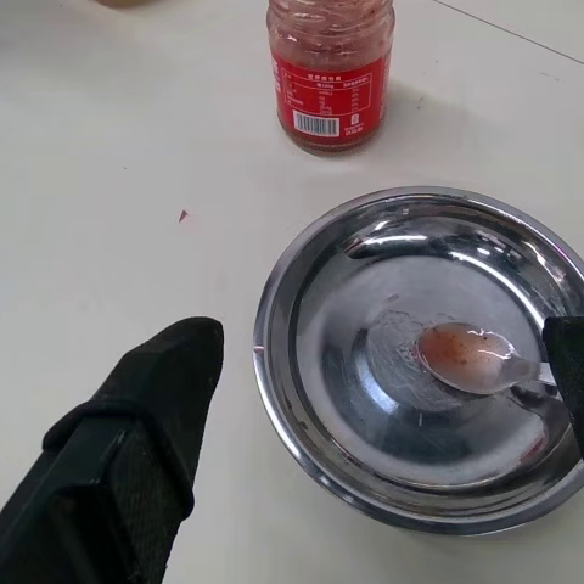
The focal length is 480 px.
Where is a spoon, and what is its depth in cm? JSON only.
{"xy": [475, 359], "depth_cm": 20.0}
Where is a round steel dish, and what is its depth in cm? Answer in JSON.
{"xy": [428, 456], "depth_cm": 18.2}
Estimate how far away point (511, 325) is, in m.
0.21
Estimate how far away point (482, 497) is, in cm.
17.6
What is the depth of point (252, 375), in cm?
20.3
